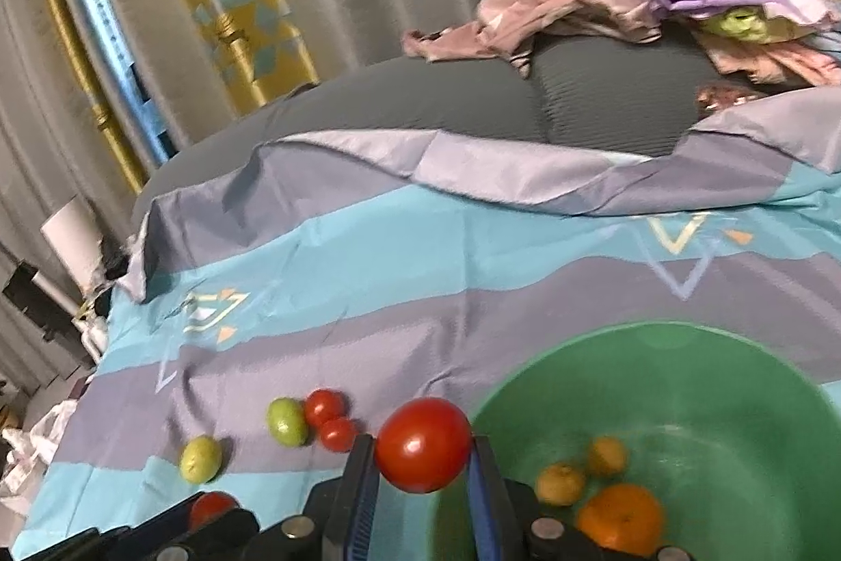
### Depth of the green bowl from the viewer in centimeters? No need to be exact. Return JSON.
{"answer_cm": 18}

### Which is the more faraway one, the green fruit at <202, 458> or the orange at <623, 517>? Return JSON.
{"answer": "green fruit"}

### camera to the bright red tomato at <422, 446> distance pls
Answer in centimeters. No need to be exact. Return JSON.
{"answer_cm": 10}

